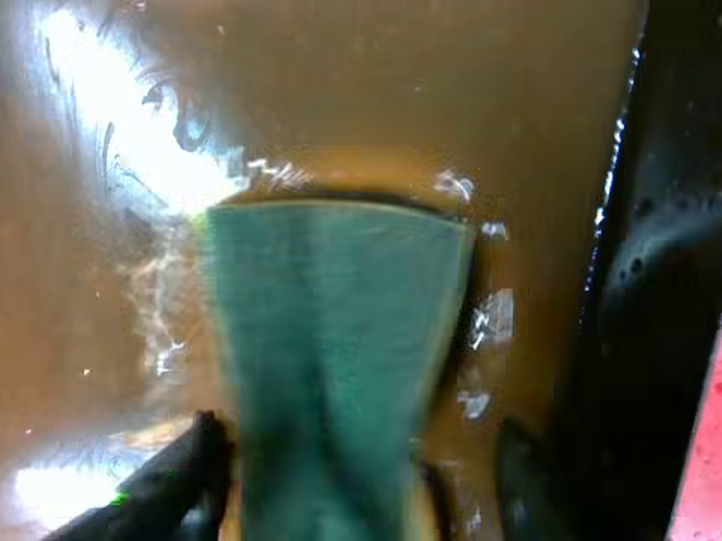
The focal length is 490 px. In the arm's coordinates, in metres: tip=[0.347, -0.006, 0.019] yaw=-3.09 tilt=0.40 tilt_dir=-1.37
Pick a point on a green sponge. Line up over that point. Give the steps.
Green sponge: at (330, 346)
Spot straight below the gripper: (357, 438)
Error right in the picture ≈ -0.005 m
Error up in the picture ≈ 0.018 m
Picture right, in the arm's axes = (cos(yaw), sin(yaw)) = (cos(-3.09), sin(-3.09)) = (-0.999, -0.052)
Picture up, in the arm's axes = (-sin(yaw), cos(yaw)) = (0.052, -0.999)
Move = error right × picture right + error up × picture up = -0.005 × (-0.999, -0.052) + 0.018 × (0.052, -0.999) = (0.006, -0.018) m
New position = tip + move = (0.347, -0.006) + (0.006, -0.018) = (0.353, -0.024) m
Distance to move = √(0.006² + (-0.018)²) = 0.019 m
Lined up before moving (within 0.02 m)? 0.019 < 0.02, so yes
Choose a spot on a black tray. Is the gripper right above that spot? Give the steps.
Black tray: at (662, 226)
Spot straight below the gripper: (357, 438)
Error right in the picture ≈ 0.057 m
Error up in the picture ≈ 0.043 m
Picture right, in the arm's axes = (cos(yaw), sin(yaw)) = (cos(-3.09), sin(-3.09)) = (-0.999, -0.052)
Picture up, in the arm's axes = (-sin(yaw), cos(yaw)) = (0.052, -0.999)
Move = error right × picture right + error up × picture up = 0.057 × (-0.999, -0.052) + 0.043 × (0.052, -0.999) = (-0.055, -0.046) m
New position = tip + move = (0.347, -0.006) + (-0.055, -0.046) = (0.292, -0.052) m
Distance to move = √((-0.055)² + (-0.046)²) = 0.072 m
Lined up (within 0.02 m)? 0.072 ≥ 0.02, so no
